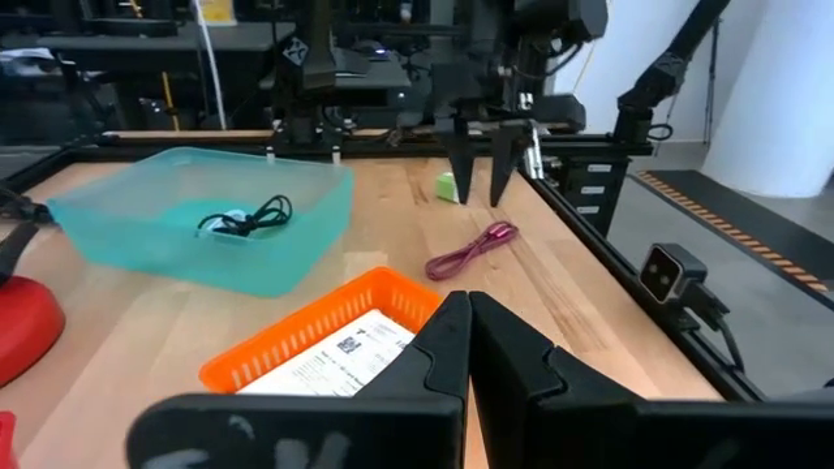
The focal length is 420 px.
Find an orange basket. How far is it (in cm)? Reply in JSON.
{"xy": [383, 292], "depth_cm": 33.7}
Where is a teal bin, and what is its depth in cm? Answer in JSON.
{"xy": [149, 232], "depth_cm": 38.1}
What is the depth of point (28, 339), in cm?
30.7
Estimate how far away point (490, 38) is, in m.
0.415
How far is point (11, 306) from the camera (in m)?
0.325
